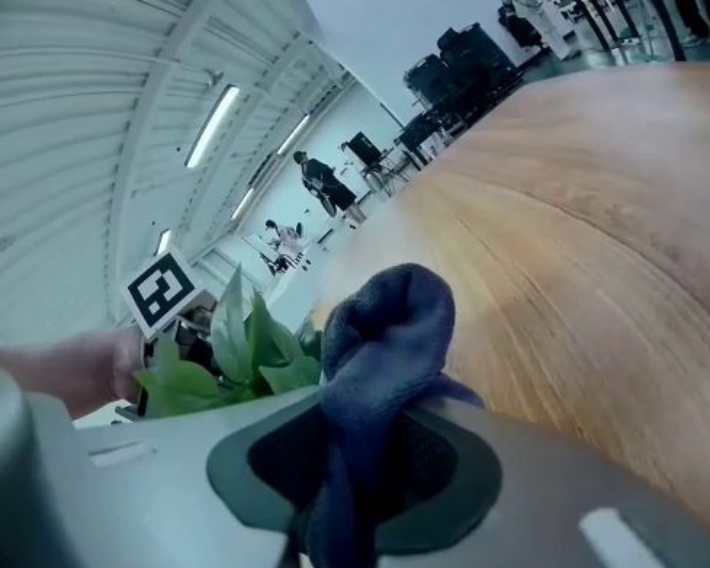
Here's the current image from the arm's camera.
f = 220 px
Estimate, in the real 3D scene, the distance from the spot at pixel <267, 177> to the spot at pixel <555, 233>. In cm, please. Use a full sentence.
The spot at pixel <555, 233> lies at a distance from the spot at pixel <267, 177> of about 599.4 cm.
What's the as-the-crow-flies distance from the spot at pixel <266, 191> to the spot at pixel <414, 260>? In cm, please. Use a full sentence.
The distance of the spot at pixel <266, 191> from the spot at pixel <414, 260> is about 580.9 cm.
How far are the spot at pixel <352, 285> and the spot at pixel <373, 445> from each other? In cm, please. Use a full sentence.
The distance of the spot at pixel <352, 285> from the spot at pixel <373, 445> is about 44.3 cm.
Find the distance between the spot at pixel <414, 260> and the camera. In cm, please. Use a full sentence.
In this image, the depth of the spot at pixel <414, 260> is roughly 36.5 cm.
At what distance from the camera does the spot at pixel <352, 285> appear? In cm, please. Use a full sentence.
In camera coordinates, the spot at pixel <352, 285> has a depth of 51.0 cm.
depth of the spot at pixel <555, 233>
In cm, please. Use a full sentence.
The spot at pixel <555, 233> is at a depth of 17.5 cm.
i need the depth for the spot at pixel <511, 201>
In cm, please. Use a full sentence.
The spot at pixel <511, 201> lies at roughly 25.6 cm from the camera.
